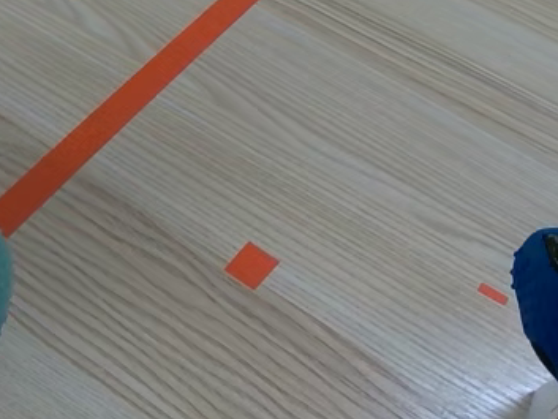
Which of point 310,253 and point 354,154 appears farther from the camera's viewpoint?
point 354,154

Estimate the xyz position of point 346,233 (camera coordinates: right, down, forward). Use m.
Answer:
(0.036, 0.013, 0.328)

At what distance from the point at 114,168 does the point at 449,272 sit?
0.613 feet

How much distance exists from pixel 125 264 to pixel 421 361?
154 mm

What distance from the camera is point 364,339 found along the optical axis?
301 mm

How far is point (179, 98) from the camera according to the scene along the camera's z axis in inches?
14.31

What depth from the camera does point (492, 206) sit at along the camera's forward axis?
0.341 metres

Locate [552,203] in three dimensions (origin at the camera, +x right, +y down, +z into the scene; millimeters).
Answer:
(156, -4, 344)

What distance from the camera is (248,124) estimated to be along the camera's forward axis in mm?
359

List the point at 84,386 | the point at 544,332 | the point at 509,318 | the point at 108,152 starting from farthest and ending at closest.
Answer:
1. the point at 108,152
2. the point at 509,318
3. the point at 84,386
4. the point at 544,332

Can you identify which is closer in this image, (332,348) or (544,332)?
(544,332)

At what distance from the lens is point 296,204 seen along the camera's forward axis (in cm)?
33.5

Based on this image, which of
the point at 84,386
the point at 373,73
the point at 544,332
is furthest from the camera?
the point at 373,73

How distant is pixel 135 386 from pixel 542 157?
260 mm

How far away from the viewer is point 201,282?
31.0 cm

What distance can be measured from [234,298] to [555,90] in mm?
243

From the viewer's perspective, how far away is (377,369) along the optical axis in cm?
29.4

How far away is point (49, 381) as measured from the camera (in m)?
0.282

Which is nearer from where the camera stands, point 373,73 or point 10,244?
point 10,244

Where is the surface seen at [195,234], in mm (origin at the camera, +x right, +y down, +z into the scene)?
(-43, 13, 322)

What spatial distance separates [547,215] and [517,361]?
89 millimetres

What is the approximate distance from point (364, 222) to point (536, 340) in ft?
0.751

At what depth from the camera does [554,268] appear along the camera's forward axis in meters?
0.098
